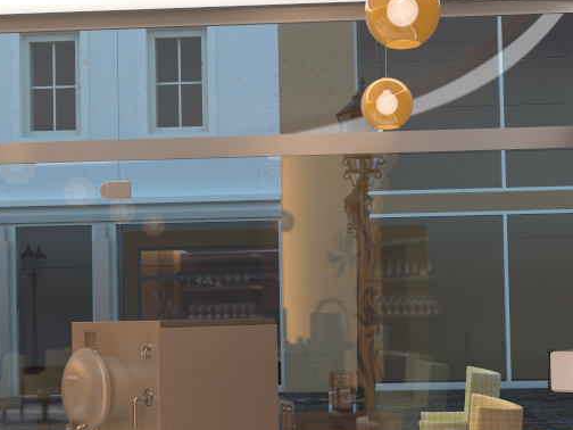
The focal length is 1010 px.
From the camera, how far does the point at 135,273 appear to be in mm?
6792

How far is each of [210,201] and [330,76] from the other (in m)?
1.16

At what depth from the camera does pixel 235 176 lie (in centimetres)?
681

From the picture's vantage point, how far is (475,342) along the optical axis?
21.7 ft

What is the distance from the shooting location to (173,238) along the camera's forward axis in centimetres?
680

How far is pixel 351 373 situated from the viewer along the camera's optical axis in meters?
6.63

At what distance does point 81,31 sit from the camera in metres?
6.98

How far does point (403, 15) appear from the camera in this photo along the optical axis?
3.91 meters

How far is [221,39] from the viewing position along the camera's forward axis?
6.91 meters

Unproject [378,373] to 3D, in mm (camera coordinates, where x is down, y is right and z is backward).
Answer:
(1051, 607, -6624)

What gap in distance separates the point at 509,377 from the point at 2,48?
408cm

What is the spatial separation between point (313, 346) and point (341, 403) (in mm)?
421

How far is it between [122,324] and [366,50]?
5391 millimetres

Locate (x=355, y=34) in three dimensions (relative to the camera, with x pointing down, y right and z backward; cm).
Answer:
(-120, 46, -685)

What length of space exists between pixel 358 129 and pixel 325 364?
159cm

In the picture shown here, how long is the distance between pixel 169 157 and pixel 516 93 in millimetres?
2354

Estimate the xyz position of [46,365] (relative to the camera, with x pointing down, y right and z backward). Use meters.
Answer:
(1.02, -1.62, -6.77)

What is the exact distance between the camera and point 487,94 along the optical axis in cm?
675
